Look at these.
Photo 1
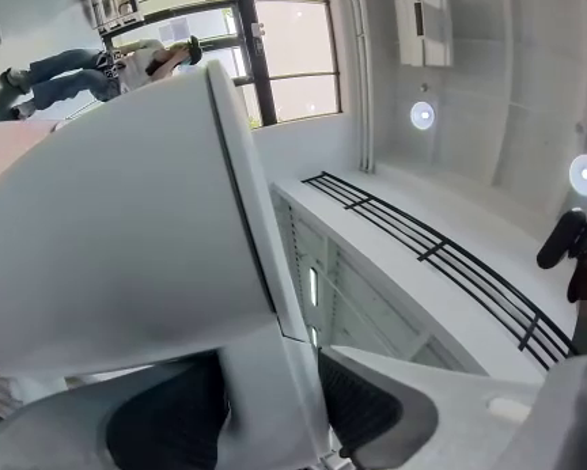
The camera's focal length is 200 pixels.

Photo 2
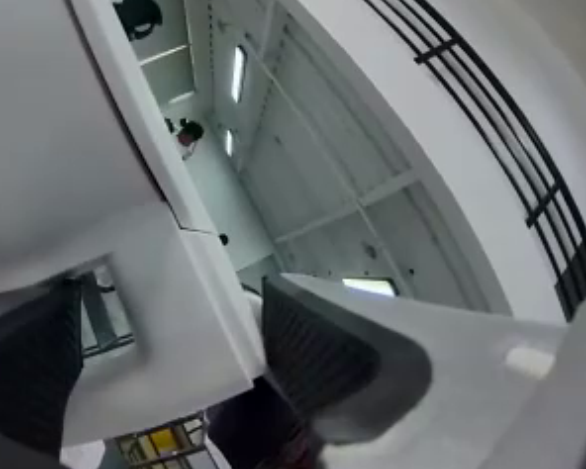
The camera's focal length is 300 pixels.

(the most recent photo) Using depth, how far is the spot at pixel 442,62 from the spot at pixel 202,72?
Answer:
15.7 ft.
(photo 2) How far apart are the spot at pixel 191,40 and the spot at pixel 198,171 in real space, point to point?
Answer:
9.1 ft.
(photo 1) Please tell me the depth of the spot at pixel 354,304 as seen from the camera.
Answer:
11.4 ft.
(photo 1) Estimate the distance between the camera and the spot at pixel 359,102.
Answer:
14.6 ft.
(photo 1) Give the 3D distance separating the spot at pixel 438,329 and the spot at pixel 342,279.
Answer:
6.9 ft.
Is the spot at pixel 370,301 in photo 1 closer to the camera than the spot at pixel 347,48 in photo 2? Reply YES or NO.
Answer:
NO.
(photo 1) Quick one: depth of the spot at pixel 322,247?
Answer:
12.9 ft.
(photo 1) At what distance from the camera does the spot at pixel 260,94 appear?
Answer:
12.3 ft.
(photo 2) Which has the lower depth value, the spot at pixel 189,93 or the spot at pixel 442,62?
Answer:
The spot at pixel 442,62.
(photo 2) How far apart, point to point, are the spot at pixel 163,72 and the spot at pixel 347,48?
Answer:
13.5 ft.
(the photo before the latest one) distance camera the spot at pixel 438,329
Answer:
5.3 ft.
